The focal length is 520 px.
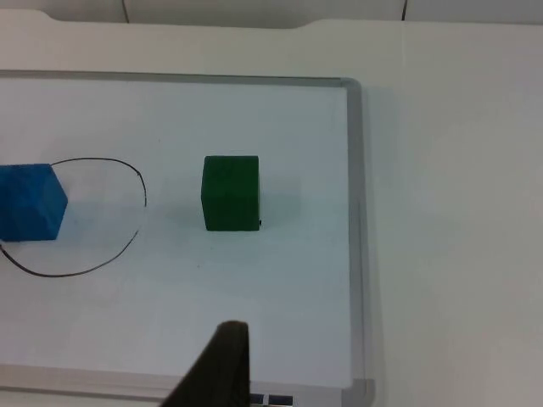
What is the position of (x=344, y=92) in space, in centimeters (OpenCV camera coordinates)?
(8.5, -14.3, 59.1)

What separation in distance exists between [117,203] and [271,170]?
0.500ft

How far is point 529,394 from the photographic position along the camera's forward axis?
1.218 feet

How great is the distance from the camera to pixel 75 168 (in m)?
0.530

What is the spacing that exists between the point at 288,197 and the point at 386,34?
30.8 centimetres

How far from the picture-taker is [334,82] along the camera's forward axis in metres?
0.603

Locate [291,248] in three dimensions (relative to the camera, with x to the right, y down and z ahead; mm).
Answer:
(18, 26, 455)

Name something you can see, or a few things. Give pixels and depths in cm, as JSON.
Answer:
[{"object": "blue cube", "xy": [31, 202], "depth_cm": 43.1}, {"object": "green cube", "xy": [232, 192], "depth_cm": 43.1}]

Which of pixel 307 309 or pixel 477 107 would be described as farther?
pixel 477 107

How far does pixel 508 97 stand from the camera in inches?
22.80

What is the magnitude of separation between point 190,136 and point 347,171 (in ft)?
0.563

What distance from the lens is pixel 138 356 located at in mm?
396

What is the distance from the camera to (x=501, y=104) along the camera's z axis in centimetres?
57.2

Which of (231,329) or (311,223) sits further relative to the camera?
(311,223)

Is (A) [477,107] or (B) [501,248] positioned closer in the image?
(B) [501,248]

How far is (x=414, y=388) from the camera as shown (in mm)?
377

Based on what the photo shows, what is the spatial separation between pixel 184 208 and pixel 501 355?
0.969 ft

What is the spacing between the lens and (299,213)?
0.481 m
